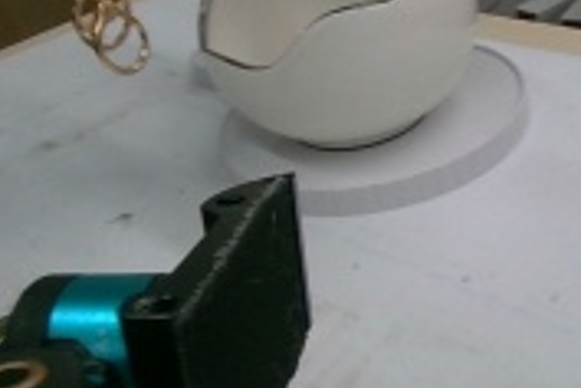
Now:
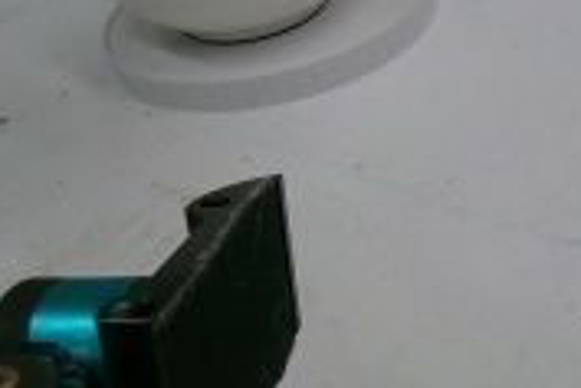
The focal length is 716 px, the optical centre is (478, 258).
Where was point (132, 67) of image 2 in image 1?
[248, 170]
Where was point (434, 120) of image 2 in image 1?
[535, 233]
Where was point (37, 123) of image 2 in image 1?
[158, 220]
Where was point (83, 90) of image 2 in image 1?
[199, 188]
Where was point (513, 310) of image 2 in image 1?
out of view
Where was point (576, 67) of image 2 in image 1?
out of view
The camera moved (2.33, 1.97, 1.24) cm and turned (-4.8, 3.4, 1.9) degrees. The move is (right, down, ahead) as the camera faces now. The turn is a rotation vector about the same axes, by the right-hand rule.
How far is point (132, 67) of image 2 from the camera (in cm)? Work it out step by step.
Same point in image 1: (248, 170)
Lens distortion: small
With the camera's turn undone = (248, 170) rotated by (4.8, -3.4, -1.9) degrees = (193, 114)
Shift in x = 193 - 132 = 61 px
Pixels from centre = 193 - 478 = -285 px
Depth = (focal length · move right - pixels from centre · move ahead) / shift = (716 · 2.33 - (-285) · 1.24) / 61 = (1668.28 - (-353.4)) / 61 = 2021.68 / 61 = 33.1 cm
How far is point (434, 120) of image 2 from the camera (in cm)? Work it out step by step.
Same point in image 1: (535, 233)
Lens distortion: small
With the camera's turn undone = (535, 233) rotated by (4.8, -3.4, -1.9) degrees = (491, 172)
Shift in x = 491 - 434 = 57 px
Pixels from centre = 491 - 478 = 13 px
Depth = (focal length · move right - pixels from centre · move ahead) / shift = (716 · 2.33 - 13 · 1.24) / 57 = (1668.28 - 16.12) / 57 = 1652.16 / 57 = 29.0 cm
